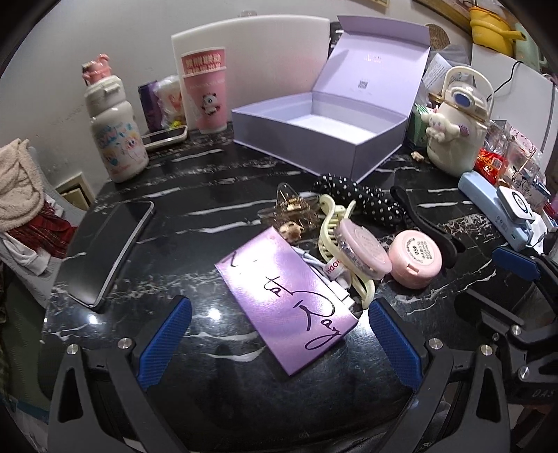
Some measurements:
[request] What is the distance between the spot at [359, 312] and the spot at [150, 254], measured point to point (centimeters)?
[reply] 19.3 cm.
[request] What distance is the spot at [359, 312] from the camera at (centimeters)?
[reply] 14.0 cm.
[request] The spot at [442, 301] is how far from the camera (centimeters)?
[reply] 13.6 cm.
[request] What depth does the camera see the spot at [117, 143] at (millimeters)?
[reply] 234 mm.
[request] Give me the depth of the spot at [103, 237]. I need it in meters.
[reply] 0.192 m.
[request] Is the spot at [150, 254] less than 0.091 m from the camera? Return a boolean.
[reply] False
